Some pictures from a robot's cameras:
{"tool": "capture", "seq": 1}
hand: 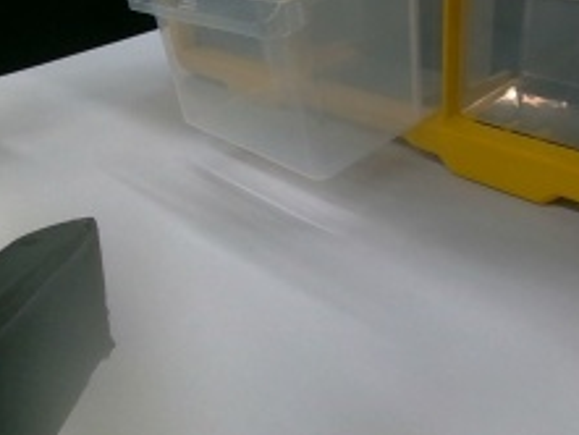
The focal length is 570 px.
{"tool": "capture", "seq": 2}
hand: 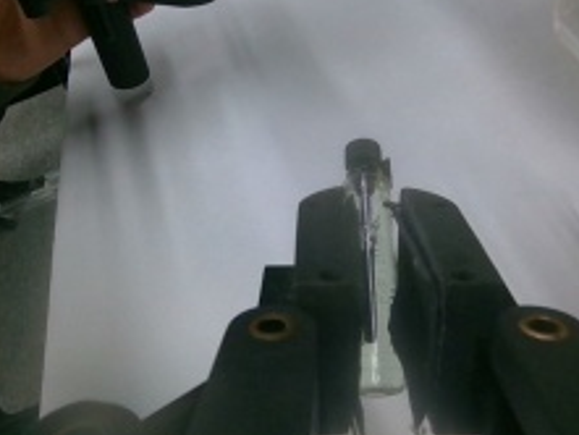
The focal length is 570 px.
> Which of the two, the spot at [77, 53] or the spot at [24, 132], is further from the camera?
spot at [24, 132]
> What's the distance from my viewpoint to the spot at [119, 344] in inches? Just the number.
9.6
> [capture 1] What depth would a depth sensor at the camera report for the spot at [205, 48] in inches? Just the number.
10.5
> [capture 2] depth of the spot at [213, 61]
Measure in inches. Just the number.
13.5
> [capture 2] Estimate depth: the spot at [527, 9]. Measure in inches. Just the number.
11.3
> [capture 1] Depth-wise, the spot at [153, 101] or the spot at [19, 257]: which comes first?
spot at [19, 257]
